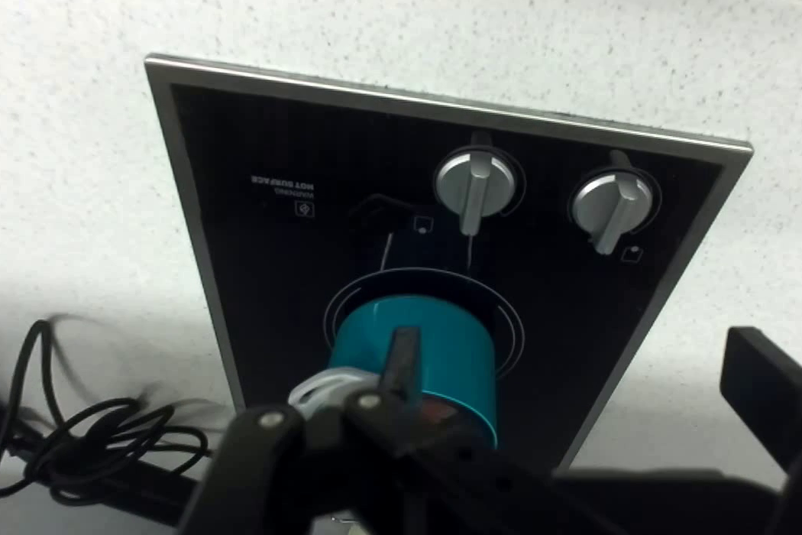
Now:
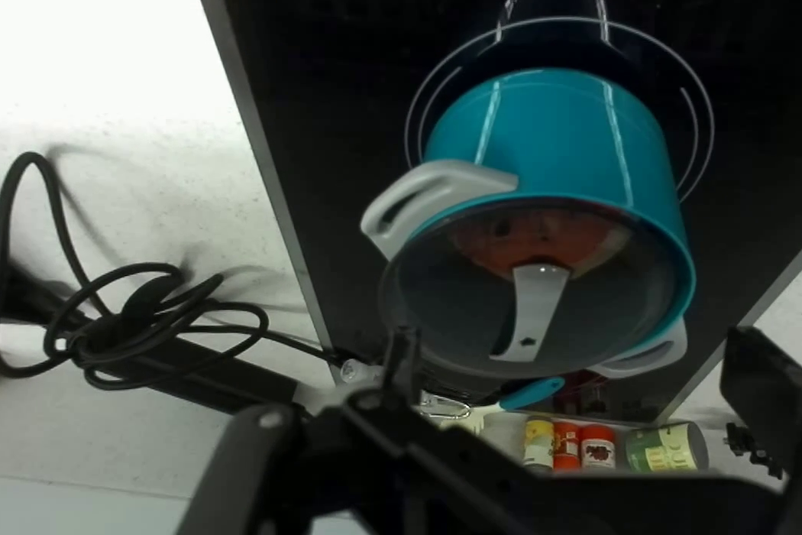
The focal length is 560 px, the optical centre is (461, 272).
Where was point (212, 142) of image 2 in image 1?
[183, 317]
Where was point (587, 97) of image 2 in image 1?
[433, 317]
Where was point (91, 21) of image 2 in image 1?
[109, 245]
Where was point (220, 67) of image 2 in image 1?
[196, 276]
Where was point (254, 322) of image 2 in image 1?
[196, 443]
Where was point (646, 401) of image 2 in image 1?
hidden
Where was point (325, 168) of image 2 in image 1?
[265, 338]
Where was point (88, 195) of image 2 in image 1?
[72, 346]
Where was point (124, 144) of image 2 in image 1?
[114, 316]
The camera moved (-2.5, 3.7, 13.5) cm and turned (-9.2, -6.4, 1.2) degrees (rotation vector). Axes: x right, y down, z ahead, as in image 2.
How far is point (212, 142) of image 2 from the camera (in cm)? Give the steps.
In image 1: (183, 317)
Lens distortion: small
With the camera's turn undone = (183, 317) rotated by (9.2, 6.4, -1.2) degrees = (257, 232)
Parallax in y = 232 − 142 = 90 px
Pixels from centre = 232 − 272 = -40 px
Depth = (focal length × move down − pixels from centre × move ahead) / parallax = (560 × 3.7 − (-40) × 13.5) / 90 = (2072 − (-540)) / 90 = 2612 / 90 = 29.0 cm
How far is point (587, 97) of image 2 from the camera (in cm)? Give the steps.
In image 1: (433, 317)
Lens distortion: small
With the camera's turn undone = (433, 317) rotated by (9.2, 6.4, -1.2) degrees = (496, 227)
Parallax in y = 227 − 97 = 130 px
Pixels from centre = 227 − 272 = -45 px
Depth = (focal length × move down − pixels from centre × move ahead) / parallax = (560 × 3.7 − (-45) × 13.5) / 130 = (2072 − (-607.5)) / 130 = 2679.5 / 130 = 20.6 cm
